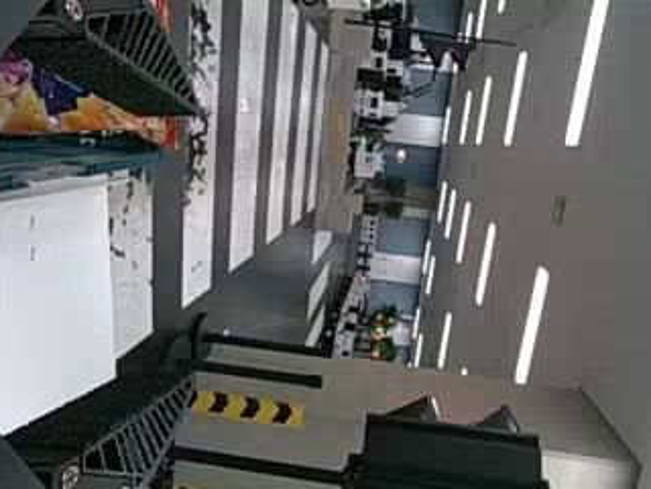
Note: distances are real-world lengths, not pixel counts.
Q: Tell me the distance between the spot at pixel <275, 194> and the spot at pixel <595, 155>.
A: Estimated: 9.3 feet.
Q: Pick the nearer of the orange bag seen at <62, 98> and the spot at pixel <521, 174>.
A: The closer one is the orange bag seen at <62, 98>.
Q: From where the camera is, is the spot at pixel <595, 155> the more distant one compared to the spot at pixel <7, 186>? True or false?
A: True
